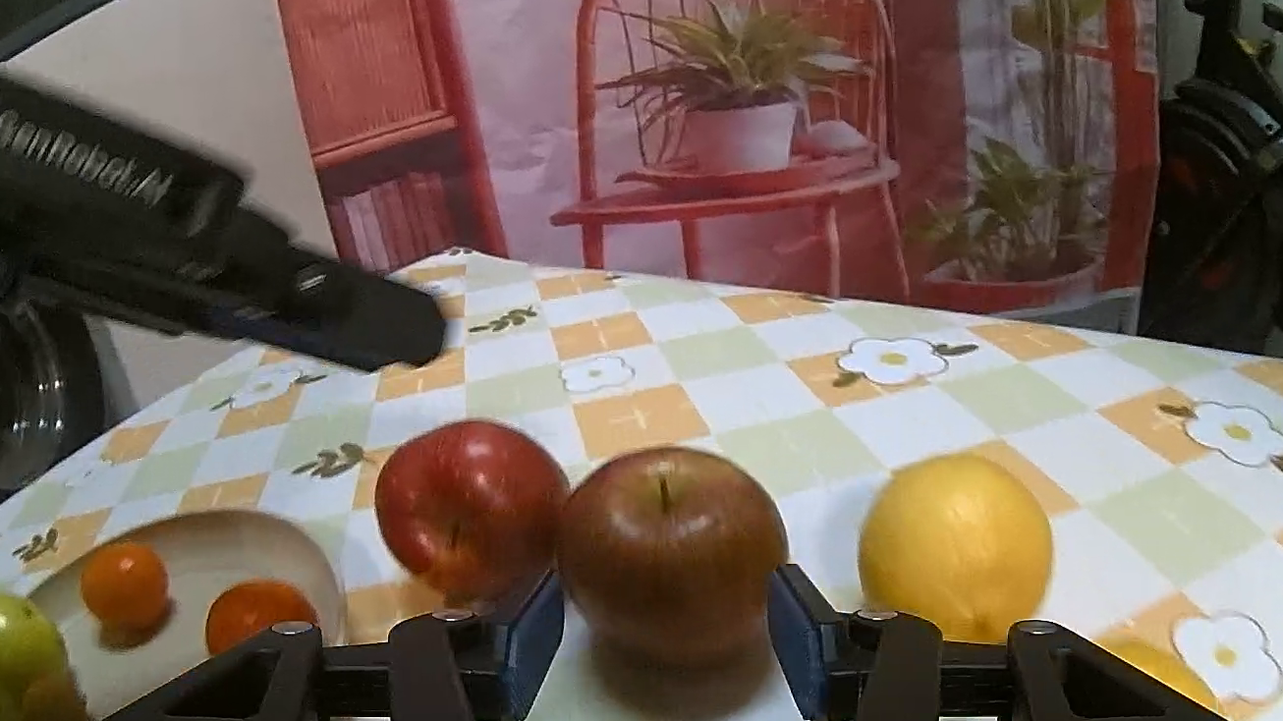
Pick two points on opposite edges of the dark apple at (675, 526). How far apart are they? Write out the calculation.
Physical span ≈ 6.1 cm
Edge pixels: (650, 665), (690, 448)
Span in the image = √((690 − 650)² + (665 − 448)²) = 221 px
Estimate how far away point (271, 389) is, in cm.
43.5
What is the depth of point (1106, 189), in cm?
96.5
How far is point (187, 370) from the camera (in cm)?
113.1
